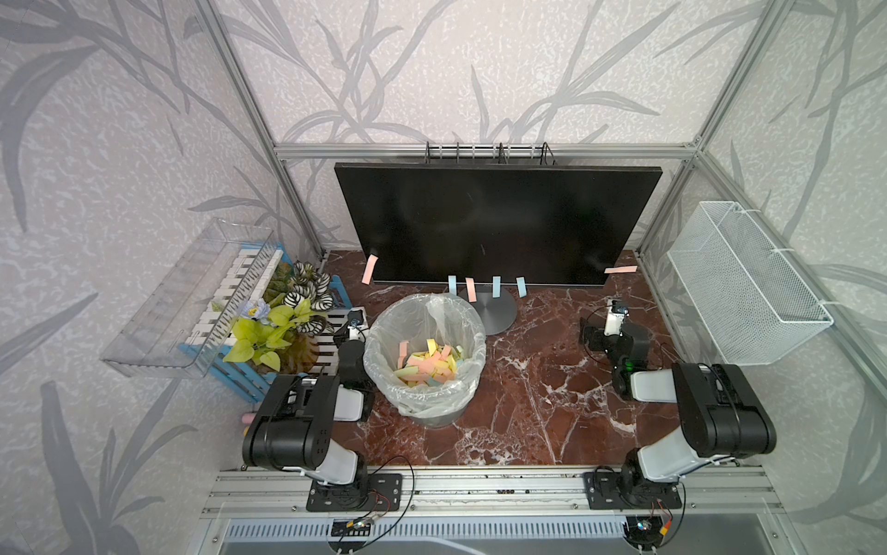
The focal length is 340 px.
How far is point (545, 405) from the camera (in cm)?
87.9
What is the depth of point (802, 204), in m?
0.69
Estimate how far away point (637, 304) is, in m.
1.10
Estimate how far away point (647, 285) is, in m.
1.16
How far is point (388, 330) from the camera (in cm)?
75.4
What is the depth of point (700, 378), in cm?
50.4
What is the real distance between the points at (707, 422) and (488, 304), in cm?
66.8
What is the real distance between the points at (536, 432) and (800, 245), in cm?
69.4
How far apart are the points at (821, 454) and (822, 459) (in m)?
0.009
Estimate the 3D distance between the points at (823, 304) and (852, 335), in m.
0.06
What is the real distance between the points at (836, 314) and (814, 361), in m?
0.12
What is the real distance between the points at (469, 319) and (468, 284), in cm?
18.1
